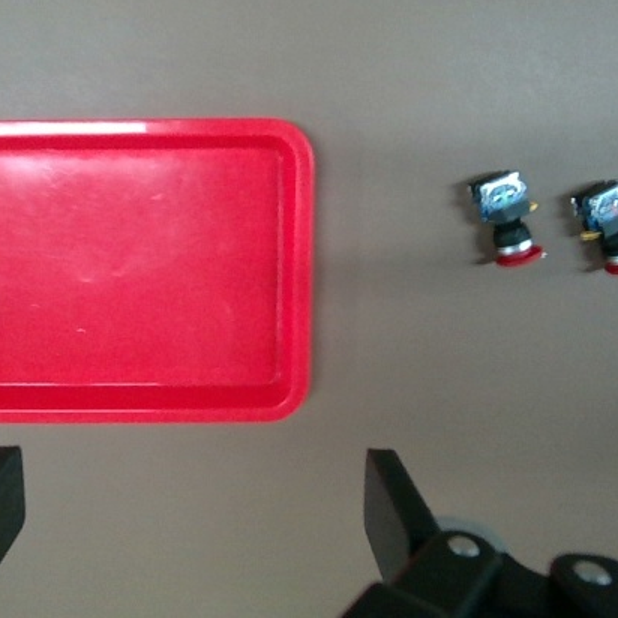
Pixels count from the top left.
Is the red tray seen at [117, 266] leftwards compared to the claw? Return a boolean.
True
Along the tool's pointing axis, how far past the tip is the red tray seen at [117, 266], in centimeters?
35.5 centimeters
